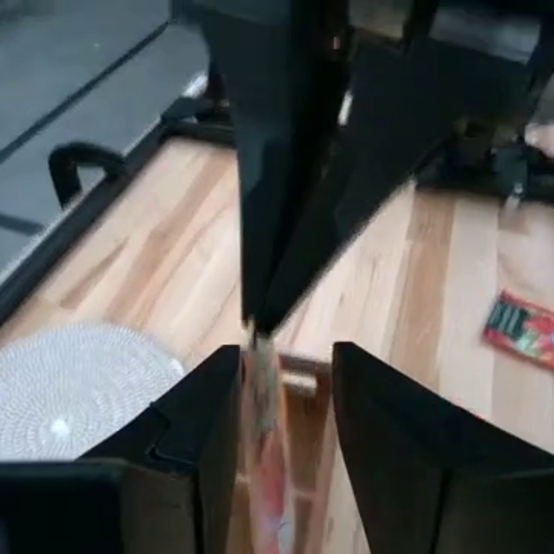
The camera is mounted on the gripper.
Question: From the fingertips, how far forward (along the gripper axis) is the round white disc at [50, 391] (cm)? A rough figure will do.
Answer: 23 cm.

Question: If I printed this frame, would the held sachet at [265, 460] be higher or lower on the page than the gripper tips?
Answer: Lower.

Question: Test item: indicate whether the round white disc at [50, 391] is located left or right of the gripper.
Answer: Left.

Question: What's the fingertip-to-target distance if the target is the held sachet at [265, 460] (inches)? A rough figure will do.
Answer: 1 in.

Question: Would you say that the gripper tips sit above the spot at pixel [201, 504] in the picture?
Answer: Yes.

